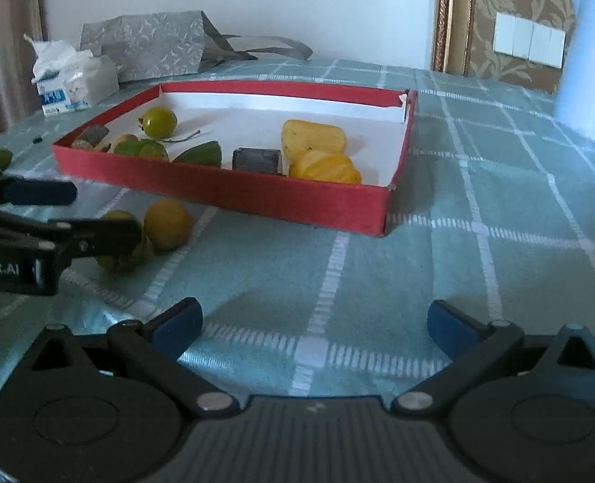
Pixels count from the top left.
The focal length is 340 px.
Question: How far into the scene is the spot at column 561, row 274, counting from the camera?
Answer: Approximately 168 millimeters.

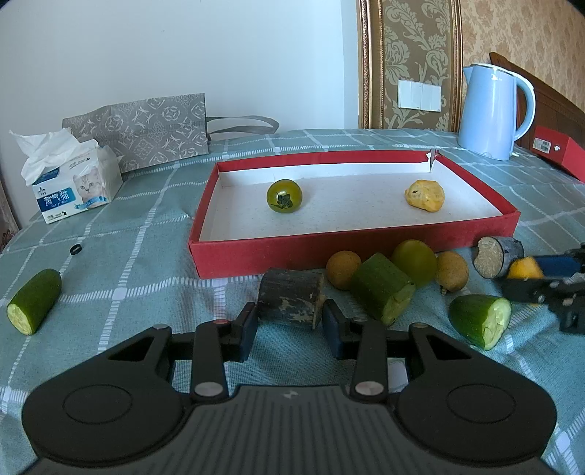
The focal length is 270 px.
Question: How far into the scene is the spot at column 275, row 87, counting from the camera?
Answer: Approximately 702 millimeters.

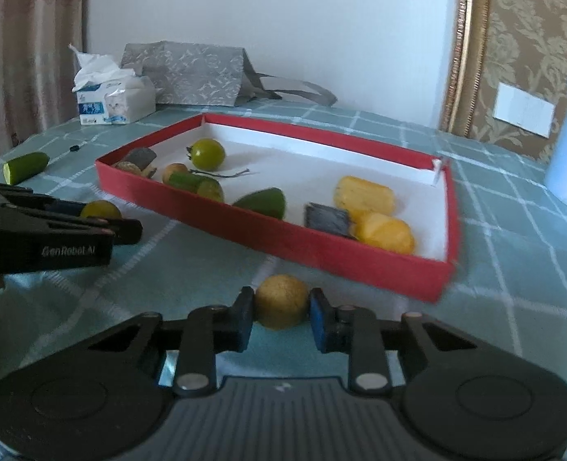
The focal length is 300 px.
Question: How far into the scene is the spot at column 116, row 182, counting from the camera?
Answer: Approximately 250 millimeters.

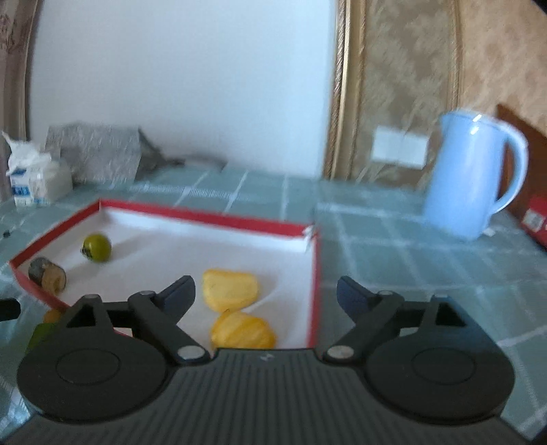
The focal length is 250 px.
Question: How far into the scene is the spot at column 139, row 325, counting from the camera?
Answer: Approximately 72 millimeters.

